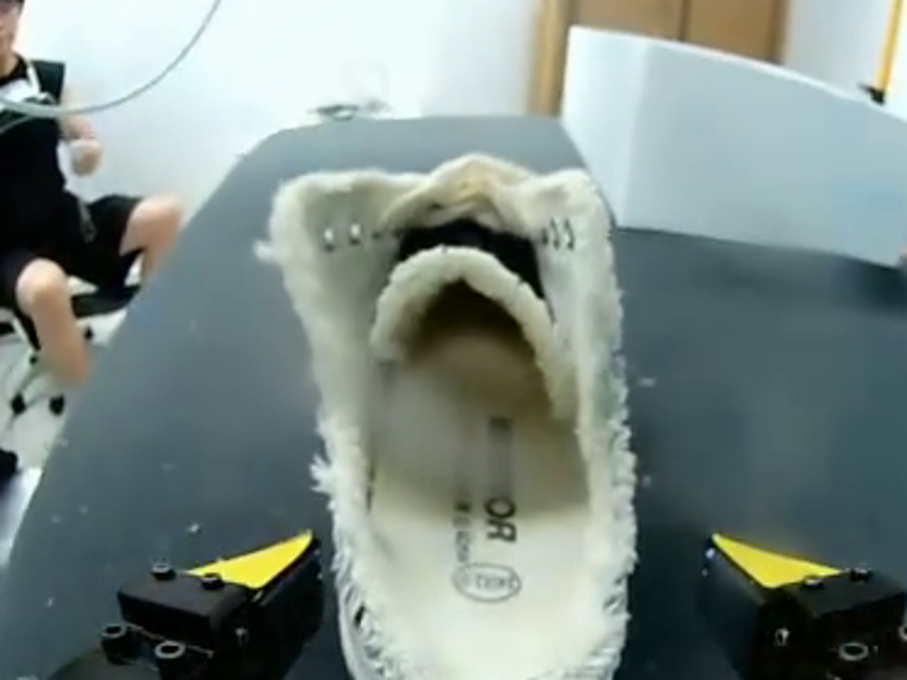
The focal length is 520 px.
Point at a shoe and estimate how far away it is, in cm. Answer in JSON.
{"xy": [476, 408], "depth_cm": 17.0}
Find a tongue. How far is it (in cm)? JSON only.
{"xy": [432, 274], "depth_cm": 13.3}
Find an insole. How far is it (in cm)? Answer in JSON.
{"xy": [476, 483], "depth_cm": 15.0}
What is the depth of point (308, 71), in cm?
124.4
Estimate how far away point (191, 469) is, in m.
0.170
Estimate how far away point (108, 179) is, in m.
1.260
